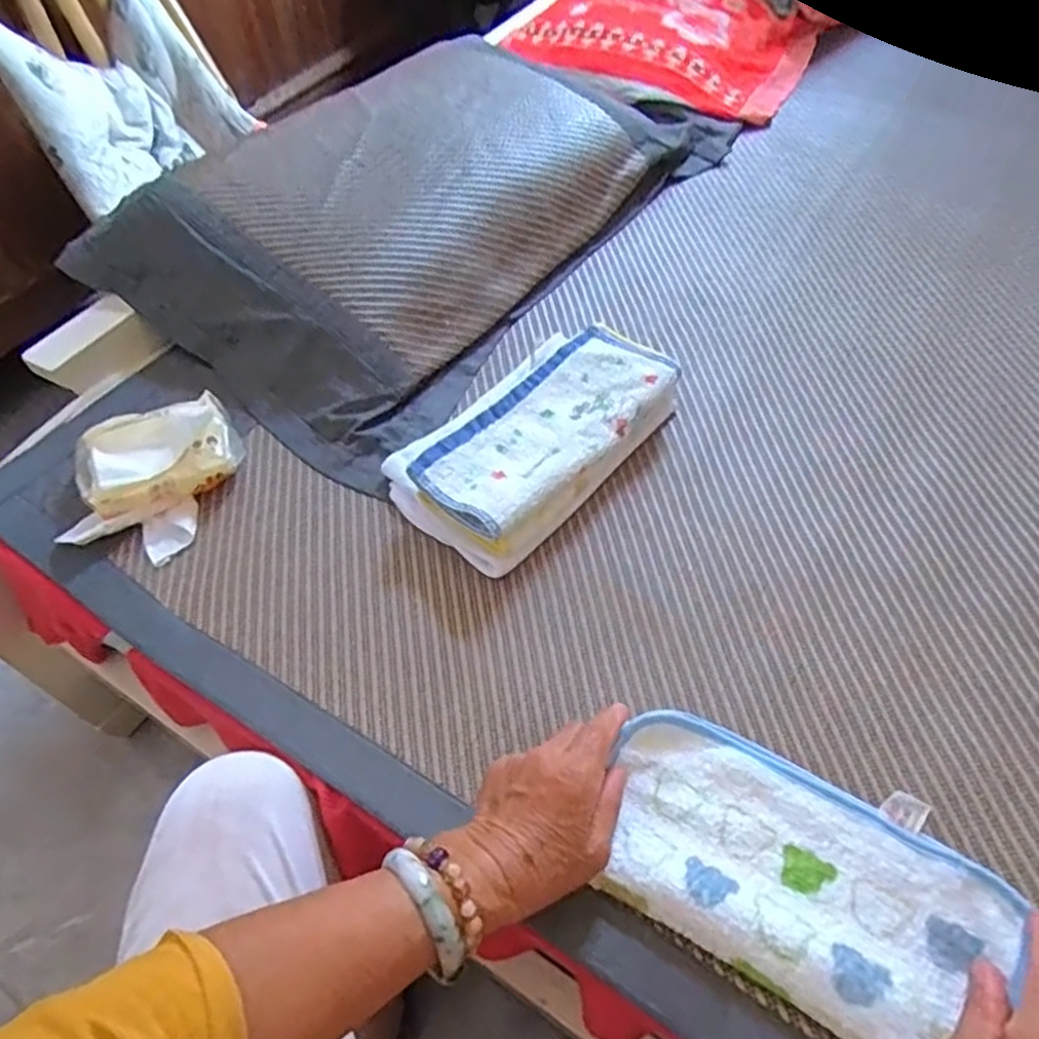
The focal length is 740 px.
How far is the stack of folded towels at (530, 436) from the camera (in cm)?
65.1
